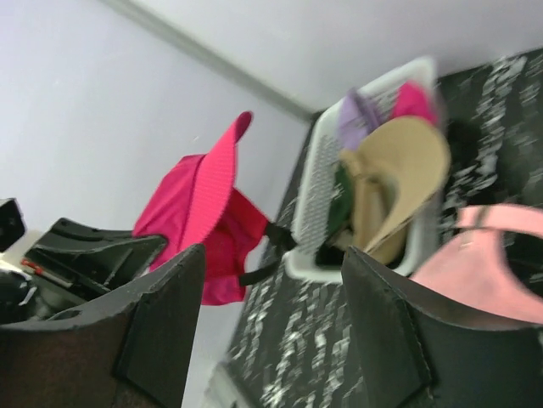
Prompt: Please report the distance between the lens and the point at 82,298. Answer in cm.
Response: Its depth is about 32.7 cm.

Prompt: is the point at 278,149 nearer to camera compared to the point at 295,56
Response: No

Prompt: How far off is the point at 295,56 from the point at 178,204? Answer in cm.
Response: Close to 50.6 cm.

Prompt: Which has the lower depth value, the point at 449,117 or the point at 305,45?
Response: The point at 449,117 is closest.

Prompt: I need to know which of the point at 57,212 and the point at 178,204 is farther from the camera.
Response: The point at 57,212 is further.

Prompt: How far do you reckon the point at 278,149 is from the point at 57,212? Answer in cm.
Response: That's roughly 54.7 cm.

